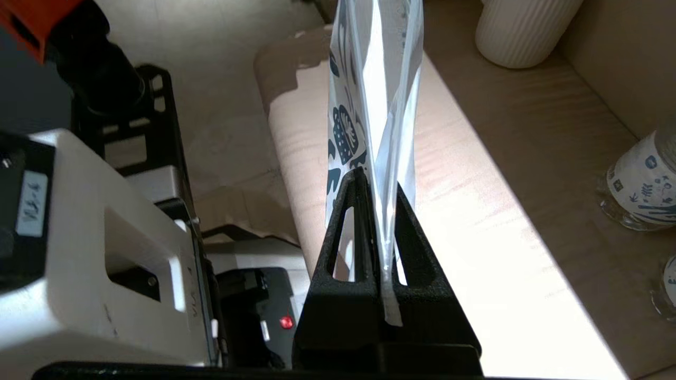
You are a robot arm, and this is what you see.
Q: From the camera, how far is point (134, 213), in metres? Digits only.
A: 0.306
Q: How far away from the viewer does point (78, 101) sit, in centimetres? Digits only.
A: 53.9
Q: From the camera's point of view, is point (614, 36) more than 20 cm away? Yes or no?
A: yes
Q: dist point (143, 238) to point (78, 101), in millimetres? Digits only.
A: 368
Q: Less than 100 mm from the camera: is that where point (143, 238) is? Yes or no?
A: no
